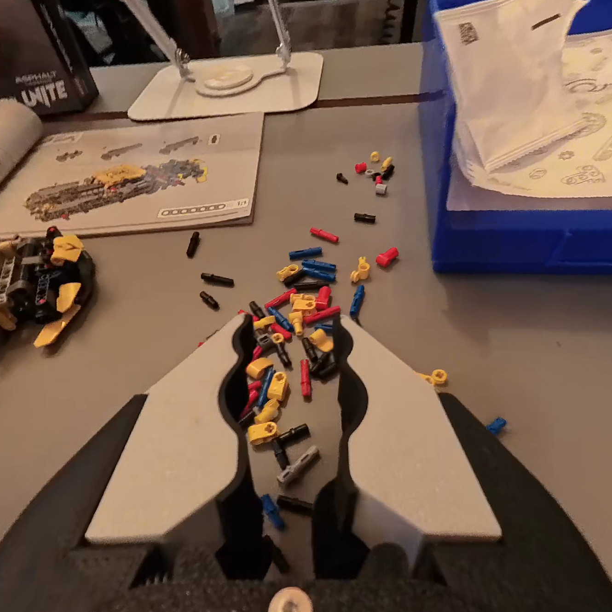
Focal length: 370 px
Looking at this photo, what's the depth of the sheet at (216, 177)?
That's 35.9 centimeters.

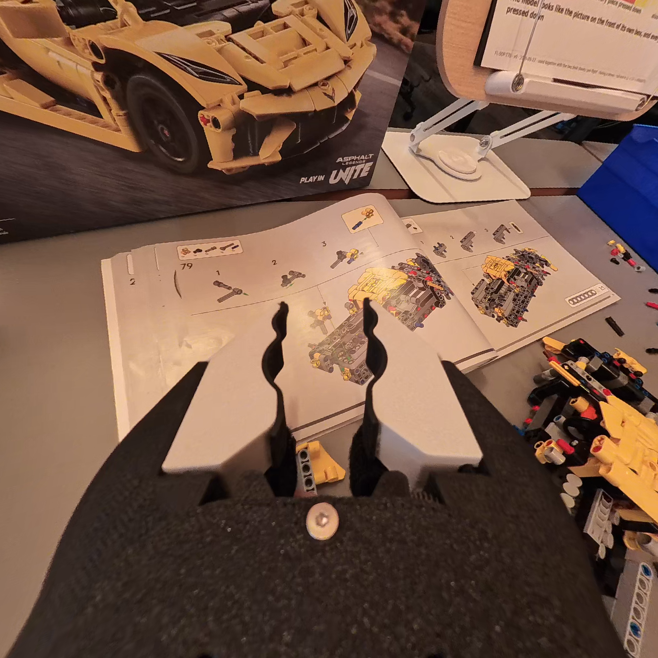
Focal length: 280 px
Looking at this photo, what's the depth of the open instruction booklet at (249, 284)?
That's 24.0 centimeters.

